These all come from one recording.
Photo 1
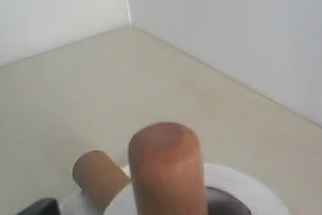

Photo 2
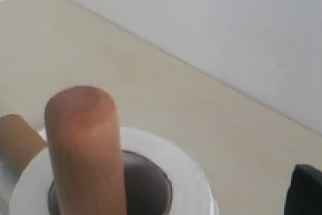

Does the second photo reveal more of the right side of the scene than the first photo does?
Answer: Yes
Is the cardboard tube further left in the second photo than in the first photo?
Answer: Yes
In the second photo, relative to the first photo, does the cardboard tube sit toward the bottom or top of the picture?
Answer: Top
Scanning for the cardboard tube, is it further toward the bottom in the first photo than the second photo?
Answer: Yes
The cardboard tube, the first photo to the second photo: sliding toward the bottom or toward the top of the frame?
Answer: Toward the top
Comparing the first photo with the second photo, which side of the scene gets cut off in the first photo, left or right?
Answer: Right
